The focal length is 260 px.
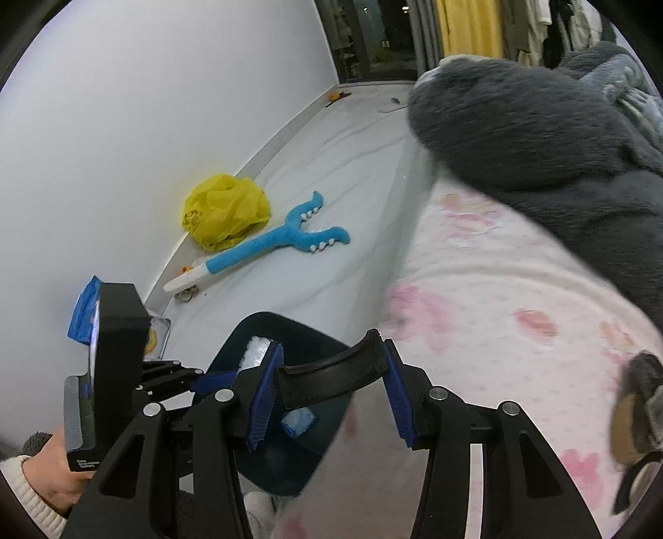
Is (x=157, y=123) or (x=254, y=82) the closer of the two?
(x=157, y=123)

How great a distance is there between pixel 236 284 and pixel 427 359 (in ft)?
2.513

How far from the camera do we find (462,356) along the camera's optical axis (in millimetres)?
122

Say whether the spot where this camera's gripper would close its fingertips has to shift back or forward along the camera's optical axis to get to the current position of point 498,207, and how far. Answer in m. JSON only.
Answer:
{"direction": "forward", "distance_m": 0.035}

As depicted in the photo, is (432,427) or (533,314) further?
(533,314)

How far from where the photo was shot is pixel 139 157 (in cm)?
62.3

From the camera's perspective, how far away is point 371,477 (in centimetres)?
10.4

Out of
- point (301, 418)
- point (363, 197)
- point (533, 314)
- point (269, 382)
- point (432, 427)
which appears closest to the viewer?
point (432, 427)

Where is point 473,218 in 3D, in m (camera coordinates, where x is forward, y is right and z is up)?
(0.170, 0.109, 0.047)

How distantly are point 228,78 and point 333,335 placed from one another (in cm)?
118.0

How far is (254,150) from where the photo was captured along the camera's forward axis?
1135 mm

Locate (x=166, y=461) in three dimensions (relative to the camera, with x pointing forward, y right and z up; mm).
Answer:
(49, -49, -54)

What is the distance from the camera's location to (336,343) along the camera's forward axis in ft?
1.041

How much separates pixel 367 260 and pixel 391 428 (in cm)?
63.1

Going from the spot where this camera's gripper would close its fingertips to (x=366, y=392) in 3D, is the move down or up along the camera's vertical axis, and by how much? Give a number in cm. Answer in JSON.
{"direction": "down", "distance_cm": 3.5}

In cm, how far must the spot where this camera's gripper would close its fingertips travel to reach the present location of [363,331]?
50.0

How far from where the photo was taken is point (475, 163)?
0.531 feet

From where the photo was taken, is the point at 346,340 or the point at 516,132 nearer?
the point at 516,132

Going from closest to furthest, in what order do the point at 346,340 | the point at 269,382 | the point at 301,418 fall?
the point at 269,382 → the point at 301,418 → the point at 346,340

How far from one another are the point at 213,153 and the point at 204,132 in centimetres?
10.6

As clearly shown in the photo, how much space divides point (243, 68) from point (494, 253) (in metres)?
1.367

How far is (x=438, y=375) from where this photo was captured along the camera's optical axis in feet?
0.401

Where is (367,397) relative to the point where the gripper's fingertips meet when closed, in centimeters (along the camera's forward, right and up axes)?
(1.8, 2.2, -3.7)

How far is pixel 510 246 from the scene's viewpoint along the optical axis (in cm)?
14.4

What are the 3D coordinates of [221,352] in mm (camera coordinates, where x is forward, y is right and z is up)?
(350, -165, -110)

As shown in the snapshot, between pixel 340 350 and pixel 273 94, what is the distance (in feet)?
4.707

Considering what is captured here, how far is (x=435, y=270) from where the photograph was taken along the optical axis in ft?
0.532
